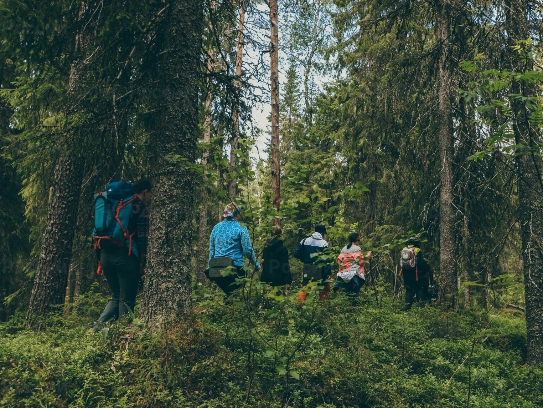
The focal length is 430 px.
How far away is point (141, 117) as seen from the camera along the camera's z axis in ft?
21.7

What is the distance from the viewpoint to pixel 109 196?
17.9ft

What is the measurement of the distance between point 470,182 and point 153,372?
8430 mm

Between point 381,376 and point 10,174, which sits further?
point 10,174

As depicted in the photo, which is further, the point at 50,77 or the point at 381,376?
the point at 50,77

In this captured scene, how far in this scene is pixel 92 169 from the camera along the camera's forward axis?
7.45m

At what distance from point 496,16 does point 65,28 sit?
688cm

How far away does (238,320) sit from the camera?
227 inches

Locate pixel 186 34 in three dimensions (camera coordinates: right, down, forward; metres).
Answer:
(-1.08, -2.17, 5.58)

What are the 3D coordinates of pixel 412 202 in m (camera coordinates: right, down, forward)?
(3.80, -0.03, 11.32)

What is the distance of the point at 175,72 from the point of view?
5.50 metres

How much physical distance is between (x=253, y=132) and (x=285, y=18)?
6.92m

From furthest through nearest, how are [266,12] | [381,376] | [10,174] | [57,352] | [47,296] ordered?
[10,174], [266,12], [47,296], [381,376], [57,352]

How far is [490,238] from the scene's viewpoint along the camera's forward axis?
34.1 feet

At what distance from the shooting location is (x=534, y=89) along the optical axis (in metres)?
6.58

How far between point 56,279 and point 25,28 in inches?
147

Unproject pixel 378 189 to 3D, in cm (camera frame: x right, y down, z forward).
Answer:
(333, -46, 1318)

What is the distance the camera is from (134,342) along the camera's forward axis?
186 inches

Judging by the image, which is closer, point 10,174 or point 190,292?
point 190,292

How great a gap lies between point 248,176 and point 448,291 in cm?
680

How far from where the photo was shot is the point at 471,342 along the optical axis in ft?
24.3

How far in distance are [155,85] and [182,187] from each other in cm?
176

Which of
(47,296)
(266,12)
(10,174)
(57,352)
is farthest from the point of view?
(10,174)
